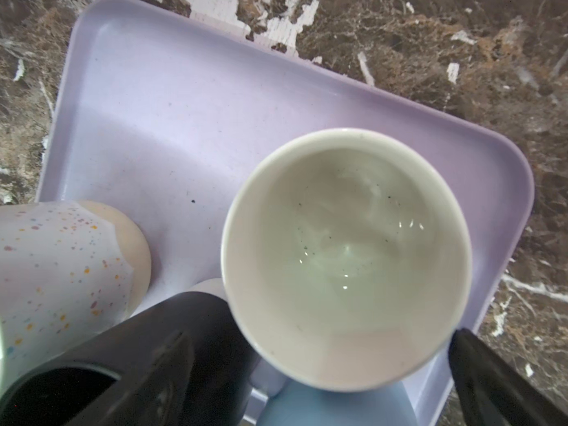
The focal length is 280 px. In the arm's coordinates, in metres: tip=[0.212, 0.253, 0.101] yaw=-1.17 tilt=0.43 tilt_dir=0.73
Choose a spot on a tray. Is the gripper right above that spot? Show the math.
Tray: at (142, 113)
Spot straight below the gripper: (335, 259)
Gap right in the picture ≈ -0.136 m
Gap up in the picture ≈ 0.095 m
Picture right, in the arm's axes = (cos(yaw), sin(yaw)) = (cos(-1.17), sin(-1.17)) = (0.390, -0.921)
Picture up, in the arm's axes = (-sin(yaw), cos(yaw)) = (0.921, 0.390)
Move = gap right × picture right + gap up × picture up = -0.136 × (0.390, -0.921) + 0.095 × (0.921, 0.390) = (0.034, 0.162) m
Target = tip + move = (0.212, 0.253) + (0.034, 0.162) = (0.246, 0.415) m
Length of the move = √(0.034² + 0.162²) = 0.166 m
Lined up (within 0.02 m)? 0.166 ≥ 0.02, so no
